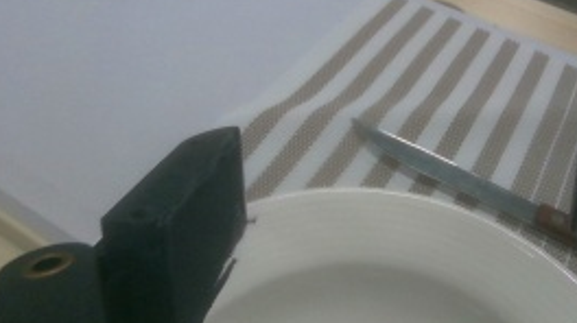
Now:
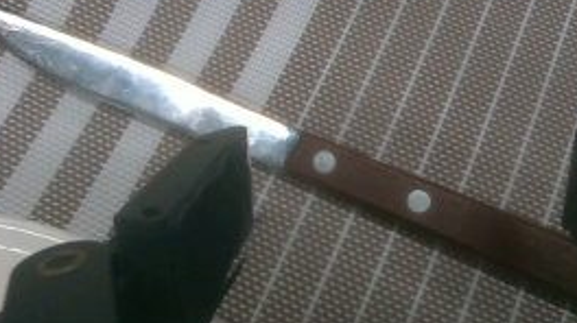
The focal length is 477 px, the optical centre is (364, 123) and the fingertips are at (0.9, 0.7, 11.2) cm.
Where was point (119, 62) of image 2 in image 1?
[431, 156]
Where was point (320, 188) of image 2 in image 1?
[554, 234]
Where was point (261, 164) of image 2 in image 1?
[517, 217]
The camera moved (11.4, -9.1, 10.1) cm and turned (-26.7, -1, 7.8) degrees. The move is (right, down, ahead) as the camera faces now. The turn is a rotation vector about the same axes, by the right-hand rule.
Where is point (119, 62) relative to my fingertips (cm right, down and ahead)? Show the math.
In image 1: (431, 156)
Lens distortion: small
With the camera's turn undone = (431, 156) rotated by (26.7, 1, -7.8) degrees = (434, -88)
Parallax in x = 434 - 119 = 315 px
Pixels from centre = 434 - 364 = 70 px
Depth = (focal length × move right - pixels from centre × move ahead) / parallax = (477 × 11.4 - 70 × 10.1) / 315 = (5437.8 - 707) / 315 = 4730.8 / 315 = 15.0 cm
Right of the camera = (x - centre x) × depth / focal length = (119 - 364) × 15.0 / 477 = -7.7 cm
Down from the camera = (y - centre y) × depth / focal length = (62 - 123) × 15.0 / 477 = -1.9 cm
Offset = (right, down, depth) - fingertips = (-7.7, -1.9, 15.0) - (0.9, 0.7, 11.2) = (-8.6, -2.6, 3.8) cm
Would closing now pinch that exact spot? no
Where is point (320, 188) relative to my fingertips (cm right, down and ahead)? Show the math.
In image 1: (554, 234)
Lens distortion: small
With the camera's turn undone = (554, 234) rotated by (26.7, 1, -7.8) degrees = (565, -20)
Parallax in x = 565 - 320 = 245 px
Pixels from centre = 565 - 364 = 201 px
Depth = (focal length × move right - pixels from centre × move ahead) / parallax = (477 × 11.4 - 201 × 10.1) / 245 = (5437.8 - 2030.1) / 245 = 3407.7 / 245 = 13.9 cm
Right of the camera = (x - centre x) × depth / focal length = (320 - 364) × 13.9 / 477 = -1.3 cm
Down from the camera = (y - centre y) × depth / focal length = (188 - 123) × 13.9 / 477 = 1.9 cm
Offset = (right, down, depth) - fingertips = (-1.3, 1.9, 13.9) - (0.9, 0.7, 11.2) = (-2.2, 1.2, 2.7) cm
Would closing now pinch that exact spot? no
